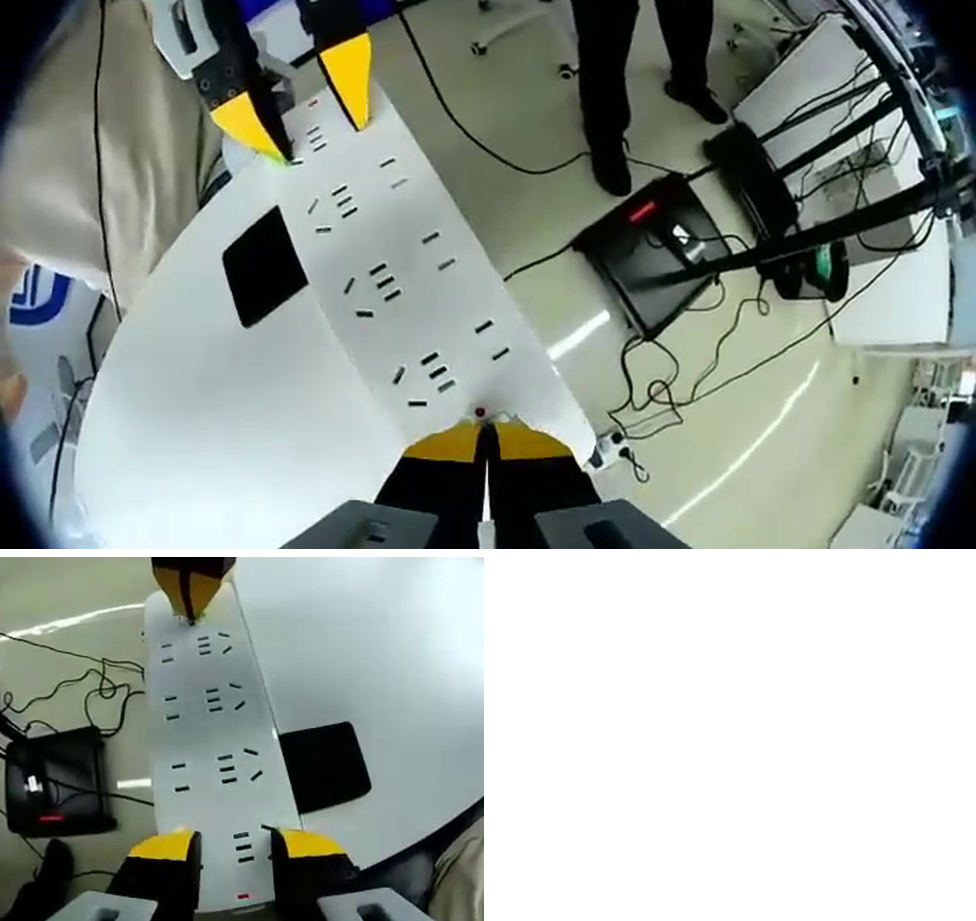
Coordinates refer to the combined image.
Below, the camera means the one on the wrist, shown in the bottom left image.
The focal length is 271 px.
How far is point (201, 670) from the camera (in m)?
0.167
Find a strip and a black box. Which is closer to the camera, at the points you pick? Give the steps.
Strip: pixel (216, 744), depth ≈ 14.5 cm
Black box: pixel (57, 780), depth ≈ 76.8 cm
Comparison: 14.5 < 76.8
Closer to the camera: strip
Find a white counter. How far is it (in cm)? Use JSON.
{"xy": [406, 643], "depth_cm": 21.7}
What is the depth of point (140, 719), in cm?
97.5
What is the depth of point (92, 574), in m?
1.364
